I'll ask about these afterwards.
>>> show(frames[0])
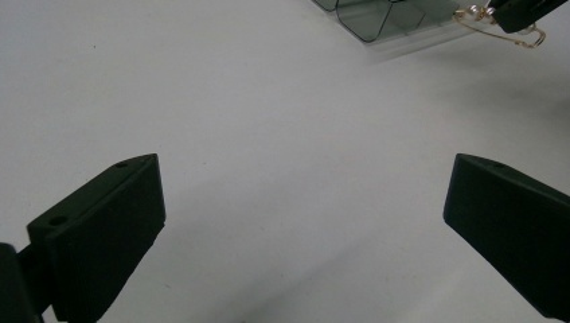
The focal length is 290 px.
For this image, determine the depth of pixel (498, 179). 0.076 m
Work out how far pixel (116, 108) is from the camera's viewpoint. 0.187 m
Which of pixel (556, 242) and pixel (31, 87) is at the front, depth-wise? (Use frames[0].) pixel (556, 242)
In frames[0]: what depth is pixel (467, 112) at 0.245 m
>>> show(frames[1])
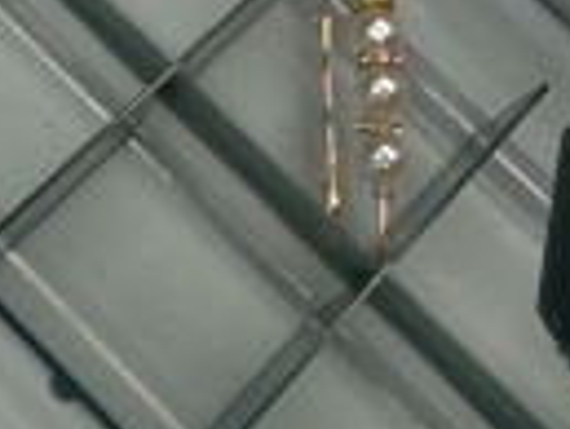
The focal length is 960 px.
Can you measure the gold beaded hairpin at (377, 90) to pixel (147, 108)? 0.055 m
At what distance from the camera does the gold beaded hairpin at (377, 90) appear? 0.230 m
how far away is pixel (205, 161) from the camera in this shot 0.216 m
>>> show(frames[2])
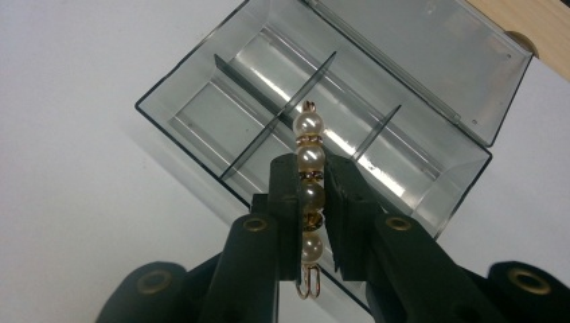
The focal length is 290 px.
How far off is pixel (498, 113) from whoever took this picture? 0.208 m
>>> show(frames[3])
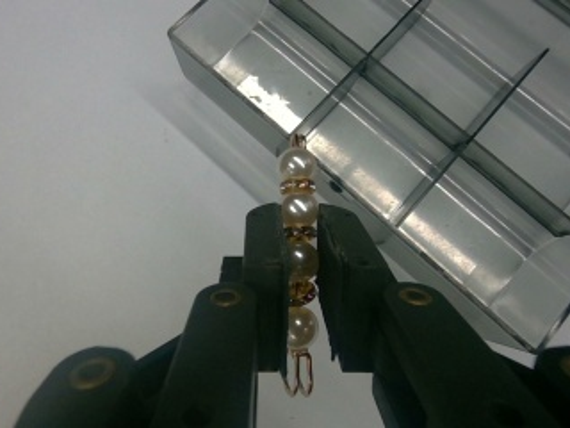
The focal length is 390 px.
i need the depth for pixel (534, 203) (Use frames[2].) 0.221 m
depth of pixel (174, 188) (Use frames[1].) 0.213 m
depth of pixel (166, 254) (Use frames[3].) 0.179 m
